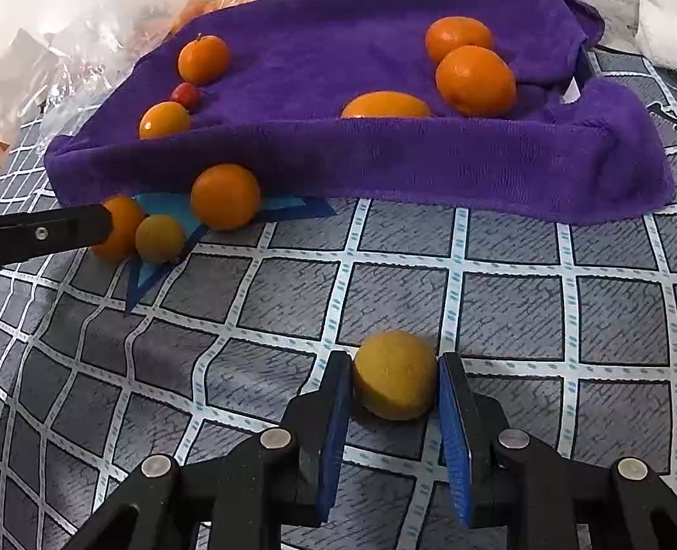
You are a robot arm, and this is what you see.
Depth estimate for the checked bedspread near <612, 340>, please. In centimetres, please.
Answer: Close to 11.0 centimeters.
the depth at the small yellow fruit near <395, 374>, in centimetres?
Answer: The camera is 10.8 centimeters from the small yellow fruit near <395, 374>.
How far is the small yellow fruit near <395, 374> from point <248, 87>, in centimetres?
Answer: Approximately 23.3 centimeters.
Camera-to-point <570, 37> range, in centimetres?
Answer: 16.8 centimeters, roughly.
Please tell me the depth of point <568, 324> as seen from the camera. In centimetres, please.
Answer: The depth is 11.8 centimeters.
